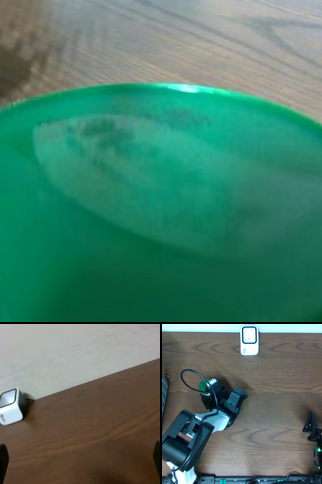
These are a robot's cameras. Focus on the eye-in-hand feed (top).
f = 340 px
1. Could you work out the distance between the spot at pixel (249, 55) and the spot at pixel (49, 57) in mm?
166
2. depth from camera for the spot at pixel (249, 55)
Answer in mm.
274
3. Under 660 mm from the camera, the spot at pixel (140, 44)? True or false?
True
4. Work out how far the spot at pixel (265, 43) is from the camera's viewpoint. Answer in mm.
285
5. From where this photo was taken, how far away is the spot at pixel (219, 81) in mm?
253
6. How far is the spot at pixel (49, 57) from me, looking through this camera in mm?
283
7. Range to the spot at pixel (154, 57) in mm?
278
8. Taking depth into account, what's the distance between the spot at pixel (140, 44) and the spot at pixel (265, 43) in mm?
105
